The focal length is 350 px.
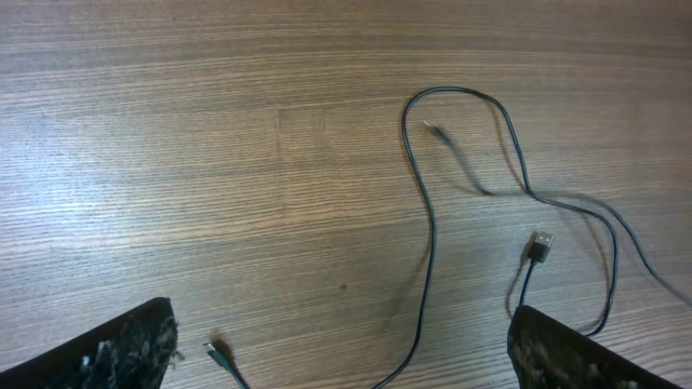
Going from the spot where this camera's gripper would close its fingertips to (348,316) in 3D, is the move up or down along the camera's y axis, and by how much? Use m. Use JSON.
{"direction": "down", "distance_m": 0.066}

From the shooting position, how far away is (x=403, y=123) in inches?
12.22

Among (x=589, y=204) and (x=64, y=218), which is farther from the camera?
(x=589, y=204)

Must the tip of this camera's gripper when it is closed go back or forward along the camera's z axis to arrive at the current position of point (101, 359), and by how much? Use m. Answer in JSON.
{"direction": "back", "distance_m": 0.028}

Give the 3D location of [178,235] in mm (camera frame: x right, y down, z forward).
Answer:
(-127, 30, 265)

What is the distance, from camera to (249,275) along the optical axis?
275 millimetres

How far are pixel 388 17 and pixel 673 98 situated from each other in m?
0.339

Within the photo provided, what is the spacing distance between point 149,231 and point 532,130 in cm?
35.2

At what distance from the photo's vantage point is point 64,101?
0.252 m

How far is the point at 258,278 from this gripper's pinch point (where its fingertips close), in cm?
19.6

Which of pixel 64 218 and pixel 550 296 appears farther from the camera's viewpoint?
pixel 550 296

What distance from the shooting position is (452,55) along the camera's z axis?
327mm

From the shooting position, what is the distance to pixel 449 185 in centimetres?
31.8

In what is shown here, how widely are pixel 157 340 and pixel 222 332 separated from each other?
7.87 inches

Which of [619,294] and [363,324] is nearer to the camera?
[363,324]

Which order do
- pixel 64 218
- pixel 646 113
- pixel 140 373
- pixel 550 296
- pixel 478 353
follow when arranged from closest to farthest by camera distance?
1. pixel 140 373
2. pixel 64 218
3. pixel 478 353
4. pixel 550 296
5. pixel 646 113

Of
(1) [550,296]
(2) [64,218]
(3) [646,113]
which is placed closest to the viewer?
(2) [64,218]

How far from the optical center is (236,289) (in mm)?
272

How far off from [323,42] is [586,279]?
0.341 meters

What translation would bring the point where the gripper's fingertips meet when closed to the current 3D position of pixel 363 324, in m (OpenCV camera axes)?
(0.015, 0.075, 0.198)

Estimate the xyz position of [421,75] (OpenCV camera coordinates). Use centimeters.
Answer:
(6.8, -10.9, 31.8)

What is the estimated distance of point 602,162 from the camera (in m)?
0.360

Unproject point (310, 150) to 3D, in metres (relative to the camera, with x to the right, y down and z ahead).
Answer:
(-0.030, -0.037, 0.291)

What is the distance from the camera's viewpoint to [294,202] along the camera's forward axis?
286 millimetres

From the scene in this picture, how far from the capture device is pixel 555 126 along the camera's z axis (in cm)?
34.9

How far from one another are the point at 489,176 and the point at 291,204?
0.609 ft

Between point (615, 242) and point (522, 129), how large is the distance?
157 millimetres
